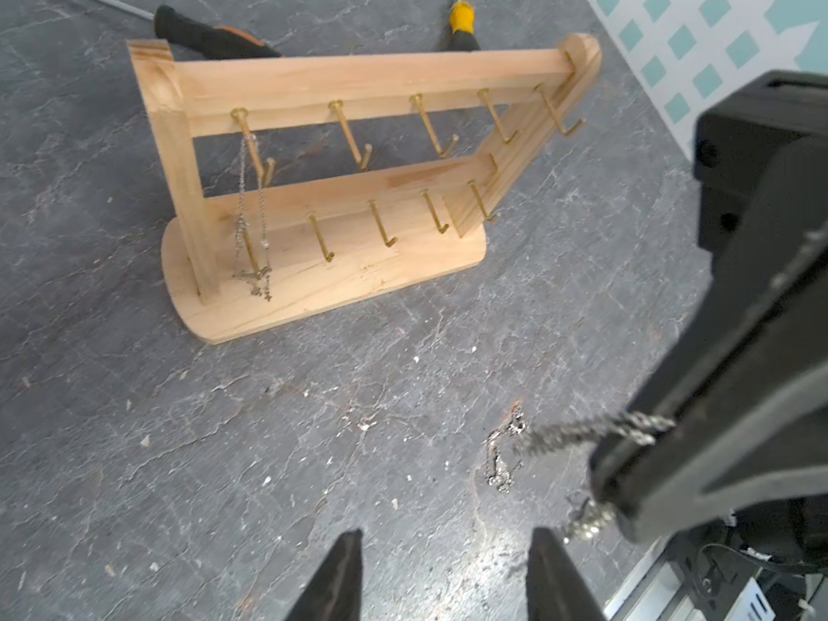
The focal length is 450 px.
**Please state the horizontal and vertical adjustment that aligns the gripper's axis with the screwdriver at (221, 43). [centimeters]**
left: 17.2; up: 10.3

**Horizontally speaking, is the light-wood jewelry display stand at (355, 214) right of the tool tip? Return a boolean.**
False

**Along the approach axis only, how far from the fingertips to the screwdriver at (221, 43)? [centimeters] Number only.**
33.5

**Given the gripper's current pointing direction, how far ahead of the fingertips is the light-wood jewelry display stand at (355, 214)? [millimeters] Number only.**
214

